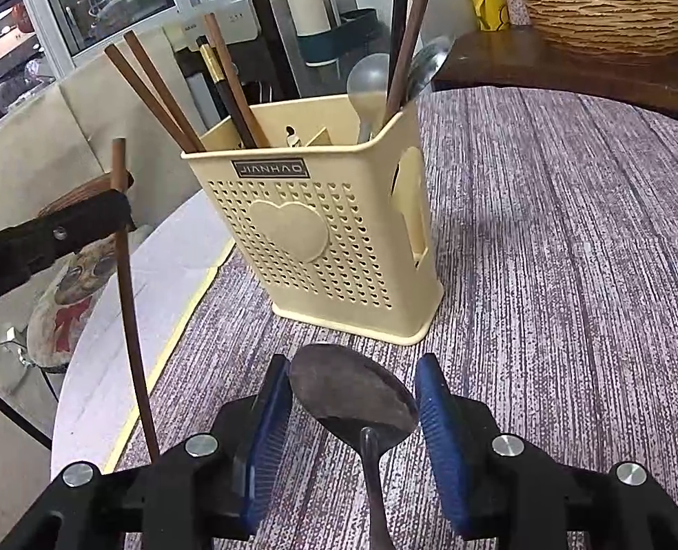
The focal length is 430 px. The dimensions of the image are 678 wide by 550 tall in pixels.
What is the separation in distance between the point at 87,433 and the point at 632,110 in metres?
0.71

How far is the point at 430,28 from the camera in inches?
31.90

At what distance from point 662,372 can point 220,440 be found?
258mm

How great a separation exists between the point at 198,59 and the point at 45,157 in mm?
456

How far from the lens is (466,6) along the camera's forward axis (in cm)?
85.6

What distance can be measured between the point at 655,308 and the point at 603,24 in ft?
1.77

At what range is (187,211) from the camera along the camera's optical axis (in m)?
0.54

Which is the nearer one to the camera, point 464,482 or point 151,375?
point 464,482

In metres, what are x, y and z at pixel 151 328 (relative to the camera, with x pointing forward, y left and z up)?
(0.380, 0.181, -0.052)

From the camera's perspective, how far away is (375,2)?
805 mm

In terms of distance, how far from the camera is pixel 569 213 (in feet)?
1.09

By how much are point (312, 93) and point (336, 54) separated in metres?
0.12

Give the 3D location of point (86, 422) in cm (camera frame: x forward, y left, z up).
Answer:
(31.0, 22.3, -13.2)

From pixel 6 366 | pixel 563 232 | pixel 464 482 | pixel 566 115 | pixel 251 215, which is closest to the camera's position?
pixel 464 482

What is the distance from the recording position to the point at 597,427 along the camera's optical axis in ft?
0.65

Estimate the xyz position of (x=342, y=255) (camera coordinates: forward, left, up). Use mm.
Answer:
(251, -2, 11)

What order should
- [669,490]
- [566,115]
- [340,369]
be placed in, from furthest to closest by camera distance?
[566,115]
[669,490]
[340,369]

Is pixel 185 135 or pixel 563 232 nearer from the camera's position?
pixel 185 135

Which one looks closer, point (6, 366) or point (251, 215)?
point (251, 215)

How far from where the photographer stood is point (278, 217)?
0.25 m

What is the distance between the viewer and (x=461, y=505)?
66 mm

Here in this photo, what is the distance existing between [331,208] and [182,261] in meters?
0.29

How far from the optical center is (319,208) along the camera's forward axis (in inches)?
8.95
